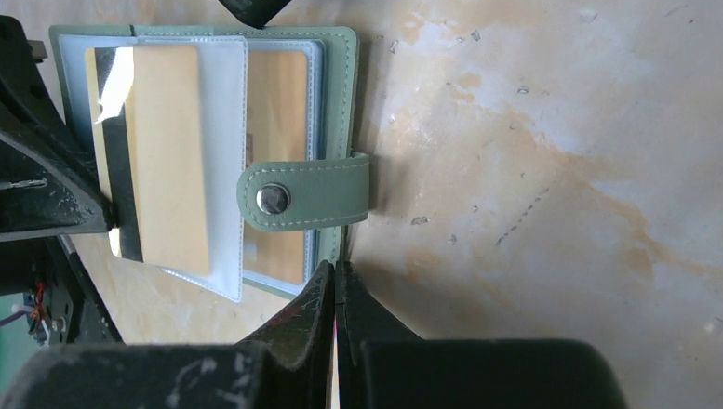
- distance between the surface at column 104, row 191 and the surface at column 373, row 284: 121 mm
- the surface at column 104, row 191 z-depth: 167 mm
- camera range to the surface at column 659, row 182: 94 mm
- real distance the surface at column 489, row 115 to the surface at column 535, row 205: 29 mm
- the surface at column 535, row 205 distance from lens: 110 mm
